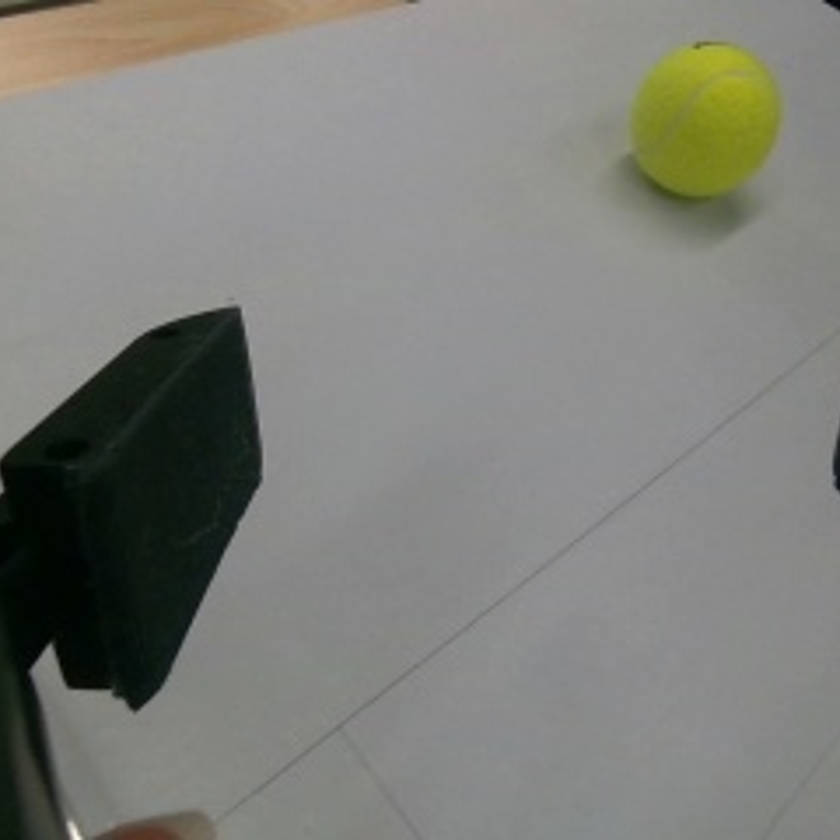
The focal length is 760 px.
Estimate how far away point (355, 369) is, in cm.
26.3
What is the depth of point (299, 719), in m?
0.192
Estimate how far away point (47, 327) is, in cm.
25.1
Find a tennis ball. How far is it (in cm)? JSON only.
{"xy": [705, 127], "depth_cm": 32.0}
